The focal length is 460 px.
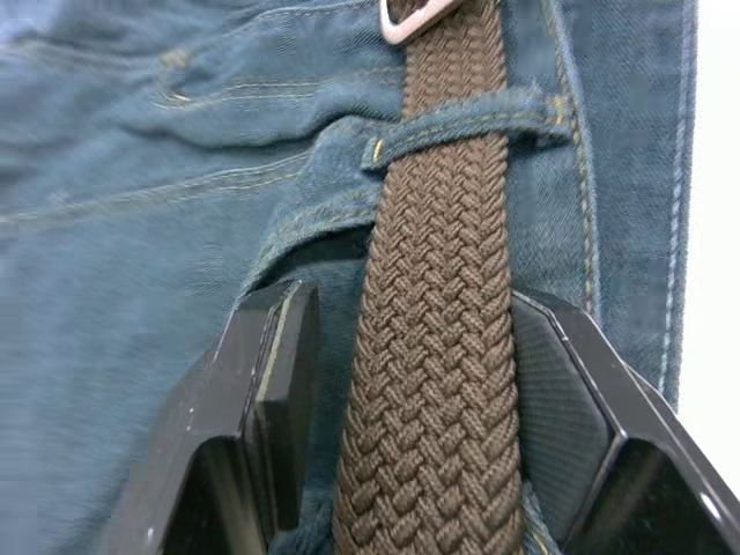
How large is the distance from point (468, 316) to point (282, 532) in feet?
0.155

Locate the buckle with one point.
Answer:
[406, 15]

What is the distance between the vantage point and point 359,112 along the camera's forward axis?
13.3 centimetres

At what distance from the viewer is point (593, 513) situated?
62 mm

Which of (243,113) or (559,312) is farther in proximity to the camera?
(243,113)

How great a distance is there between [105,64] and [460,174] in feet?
0.567

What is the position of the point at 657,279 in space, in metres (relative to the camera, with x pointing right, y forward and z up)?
(0.061, 0.096, -0.001)

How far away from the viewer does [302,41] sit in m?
0.150

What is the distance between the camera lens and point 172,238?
141 mm

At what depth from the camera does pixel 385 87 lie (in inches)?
5.32

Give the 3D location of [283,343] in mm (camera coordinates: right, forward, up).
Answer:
(-13, 68, -10)

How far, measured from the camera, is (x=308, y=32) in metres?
0.150

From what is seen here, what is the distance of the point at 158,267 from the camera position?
13.6 centimetres

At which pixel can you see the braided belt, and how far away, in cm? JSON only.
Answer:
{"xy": [445, 335], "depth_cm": 8.1}

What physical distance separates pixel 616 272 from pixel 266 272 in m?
0.079

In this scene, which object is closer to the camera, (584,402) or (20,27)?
(584,402)

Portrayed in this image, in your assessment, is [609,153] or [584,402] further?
[609,153]

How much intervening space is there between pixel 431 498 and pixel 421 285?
38 mm

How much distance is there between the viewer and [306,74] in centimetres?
14.6
